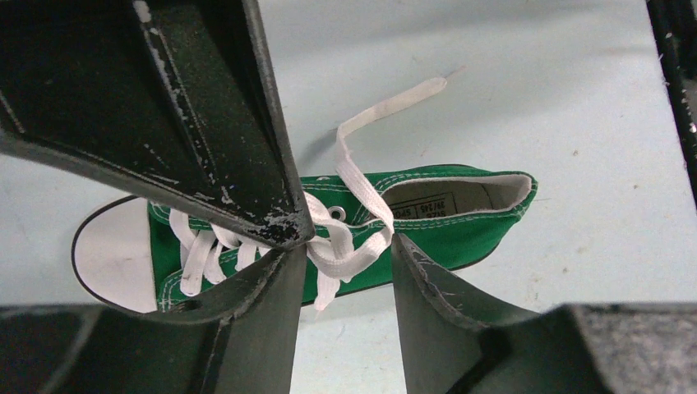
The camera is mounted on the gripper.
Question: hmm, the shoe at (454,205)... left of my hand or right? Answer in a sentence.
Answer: The shoe at (454,205) is positioned to the gripper's right.

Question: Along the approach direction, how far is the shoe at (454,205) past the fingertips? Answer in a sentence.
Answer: Along where the gripper points, the separation between its tips and the shoe at (454,205) is 3.9 centimeters.

